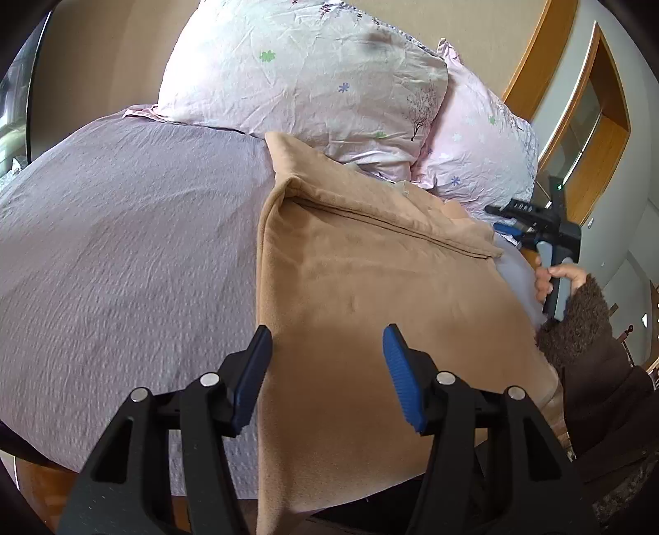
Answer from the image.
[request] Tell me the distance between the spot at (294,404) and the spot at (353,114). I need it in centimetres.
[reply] 39.2
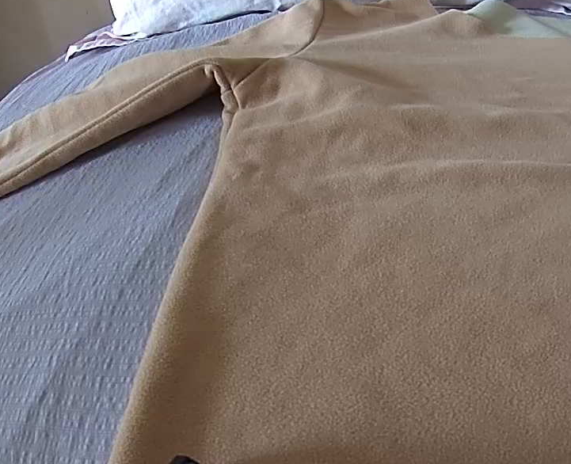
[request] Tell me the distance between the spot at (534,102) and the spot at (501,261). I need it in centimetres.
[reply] 12.0
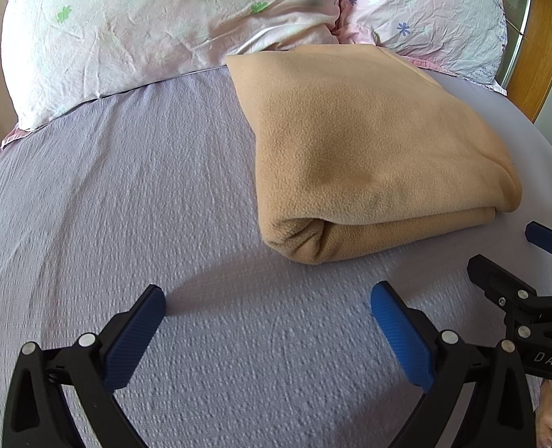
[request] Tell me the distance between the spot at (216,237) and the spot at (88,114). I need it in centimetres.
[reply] 23.8
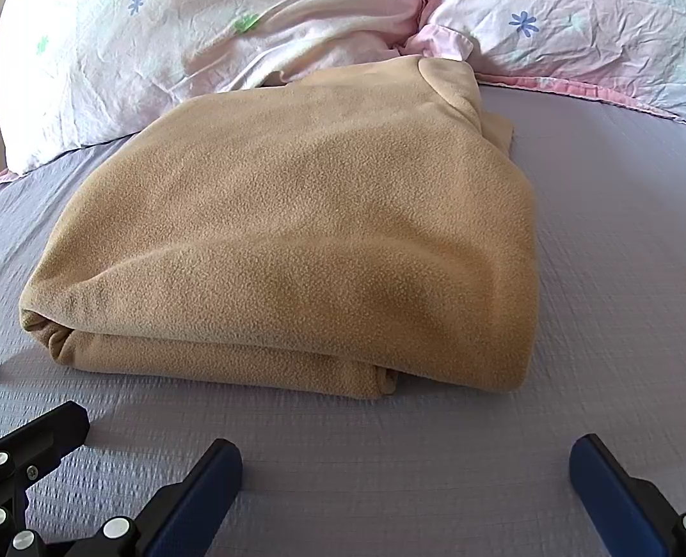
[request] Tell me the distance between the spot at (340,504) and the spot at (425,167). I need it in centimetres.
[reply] 11.5
